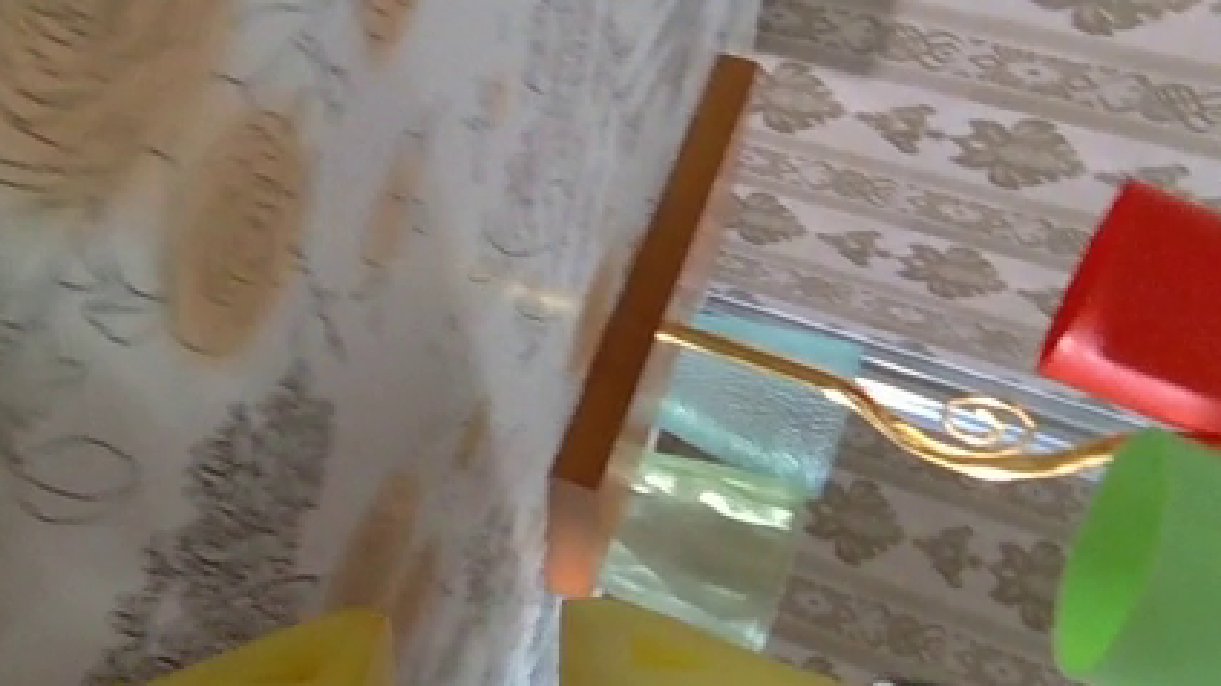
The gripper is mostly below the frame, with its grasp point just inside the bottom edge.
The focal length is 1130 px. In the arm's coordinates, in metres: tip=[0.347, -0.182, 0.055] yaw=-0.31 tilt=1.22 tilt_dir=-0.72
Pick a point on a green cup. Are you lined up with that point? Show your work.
Green cup: pixel (1210, 606)
Where the gripper would land, going straight down: (65, 504)
Offset right in the picture: about 0.162 m
Offset up in the picture: about -0.204 m
Picture right, in the arm's axes = (cos(yaw), sin(yaw)) = (cos(-0.31), sin(-0.31)) = (0.952, -0.305)
Picture up, in the arm's axes = (-sin(yaw), cos(yaw)) = (0.305, 0.952)
Move = offset right * picture right + offset up * picture up = 0.162 * (0.952, -0.305) + (-0.204) * (0.305, 0.952) = (0.092, -0.244) m
Target = tip + move = (0.347, -0.182) + (0.092, -0.244) = (0.439, -0.426) m
Length of the move = sqrt(0.092^2 + (-0.244)^2) = 0.261 m
Lined up (within 0.02 m)? 0.261 >= 0.02, so no
